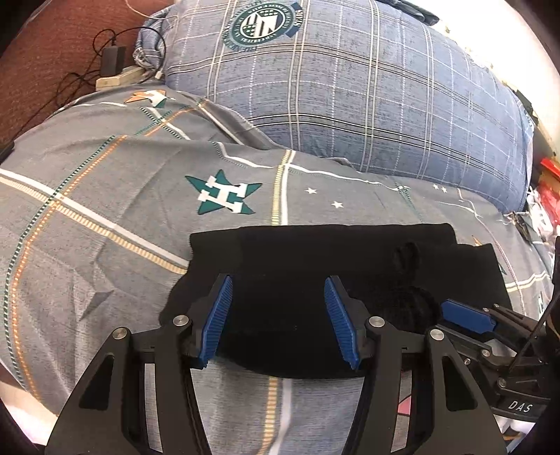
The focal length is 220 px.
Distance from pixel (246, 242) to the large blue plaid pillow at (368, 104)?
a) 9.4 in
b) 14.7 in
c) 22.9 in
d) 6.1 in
b
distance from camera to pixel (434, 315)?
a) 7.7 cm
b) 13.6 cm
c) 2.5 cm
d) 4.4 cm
b
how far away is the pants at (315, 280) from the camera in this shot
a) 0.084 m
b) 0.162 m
b
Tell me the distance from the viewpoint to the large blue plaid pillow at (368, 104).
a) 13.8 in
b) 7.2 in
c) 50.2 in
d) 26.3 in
a
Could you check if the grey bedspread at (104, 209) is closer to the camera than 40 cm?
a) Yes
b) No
a
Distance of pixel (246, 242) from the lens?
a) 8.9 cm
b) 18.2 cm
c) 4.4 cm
b
